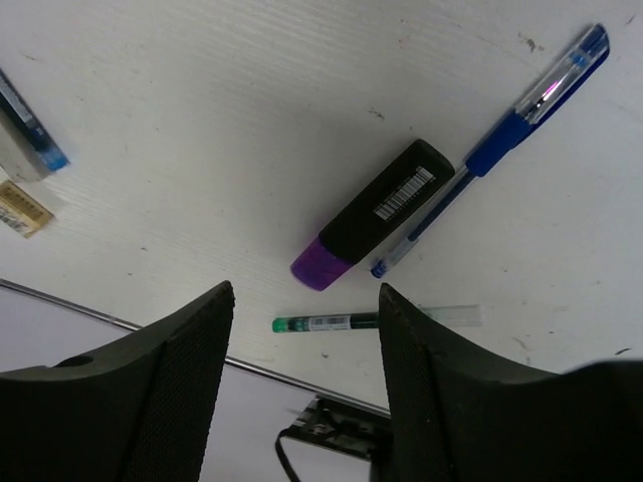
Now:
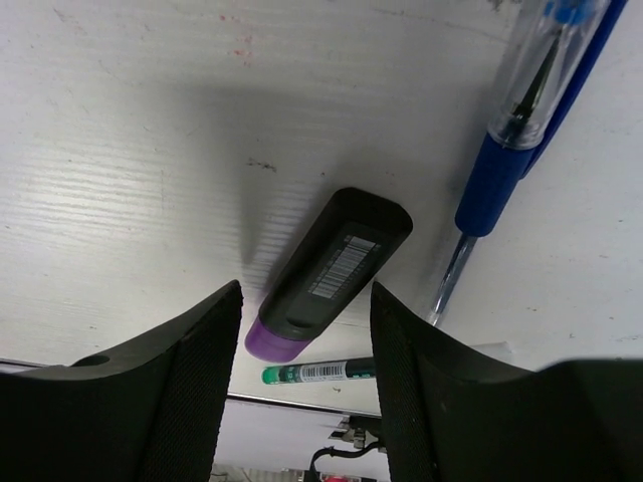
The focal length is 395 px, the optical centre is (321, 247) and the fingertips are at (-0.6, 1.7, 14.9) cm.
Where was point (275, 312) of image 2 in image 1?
[337, 230]
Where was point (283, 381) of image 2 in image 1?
[292, 329]
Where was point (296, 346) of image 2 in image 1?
[338, 269]
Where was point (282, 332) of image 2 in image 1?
[337, 250]
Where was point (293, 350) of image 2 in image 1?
[334, 275]
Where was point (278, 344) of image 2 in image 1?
[325, 267]
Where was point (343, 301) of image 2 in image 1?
[392, 225]
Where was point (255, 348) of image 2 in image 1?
[302, 271]
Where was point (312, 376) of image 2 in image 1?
[320, 324]
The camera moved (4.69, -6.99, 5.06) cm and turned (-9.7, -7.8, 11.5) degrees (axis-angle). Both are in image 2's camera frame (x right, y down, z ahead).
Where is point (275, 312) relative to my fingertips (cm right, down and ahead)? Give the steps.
Same point in image 1: (337, 230)
Lens distortion: small
Corrected for the turn = (337, 230) rotated by (9.7, 7.8, -11.5) degrees = (381, 153)
Disparity in y = 153 − 312 = -159 px
Pixels from centre = 153 − 247 = -94 px
Depth = (focal length × move down − pixels from centre × move ahead) / disparity = (395 × (-6.99) − (-94) × 5.06) / (-159) = (-2761.05 − (-475.64)) / (-159) = -2285.41 / (-159) = 14.4 cm
Right of the camera = (x − centre x) × depth / focal length = (275 − 321) × 14.4 / 395 = -1.7 cm
Down from the camera = (y − centre y) × depth / focal length = (312 − 247) × 14.4 / 395 = 2.4 cm
From the fingertips = (right, down, depth) − fingertips = (-1.7, 2.4, 14.4) − (-0.6, 1.7, 14.9) = (-1.1, 0.7, -0.5) cm
Between the fingers? yes
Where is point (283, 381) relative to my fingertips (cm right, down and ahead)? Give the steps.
Same point in image 1: (292, 329)
Lens distortion: small
Corrected for the turn = (292, 329) rotated by (9.7, 7.8, -11.5) degrees = (356, 260)
Disparity in y = 260 − 381 = -121 px
Pixels from centre = 260 − 247 = 13 px
Depth = (focal length × move down − pixels from centre × move ahead) / disparity = (395 × (-6.99) − 13 × 5.06) / (-121) = (-2761.05 − 65.78) / (-121) = -2826.83 / (-121) = 23.4 cm
Right of the camera = (x − centre x) × depth / focal length = (283 − 321) × 23.4 / 395 = -2.3 cm
Down from the camera = (y − centre y) × depth / focal length = (381 − 247) × 23.4 / 395 = 7.9 cm
From the fingertips = (right, down, depth) − fingertips = (-2.3, 7.9, 23.4) − (-0.6, 1.7, 14.9) = (-1.7, 6.2, 8.5) cm
Between the fingers? no
